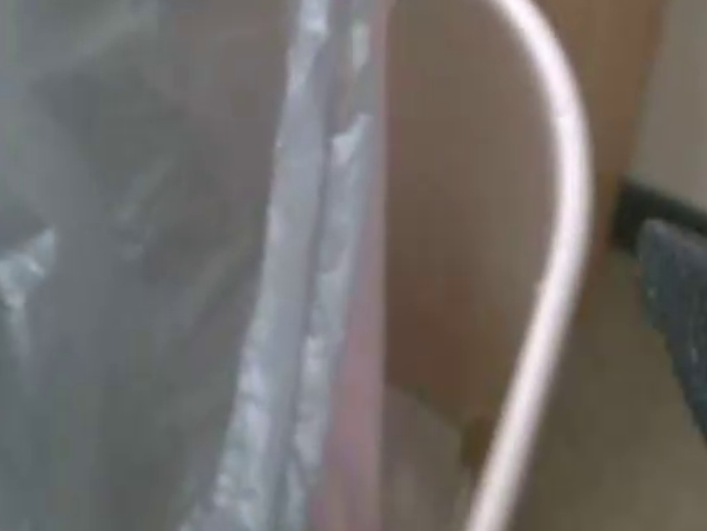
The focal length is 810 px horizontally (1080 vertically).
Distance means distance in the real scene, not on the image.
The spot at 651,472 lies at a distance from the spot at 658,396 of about 5.7cm.
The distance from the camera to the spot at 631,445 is 67.0cm.
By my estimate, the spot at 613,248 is 76.9cm from the camera.
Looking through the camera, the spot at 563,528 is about 63.0cm away.
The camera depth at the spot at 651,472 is 65.9cm.
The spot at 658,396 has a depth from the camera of 69.5cm.
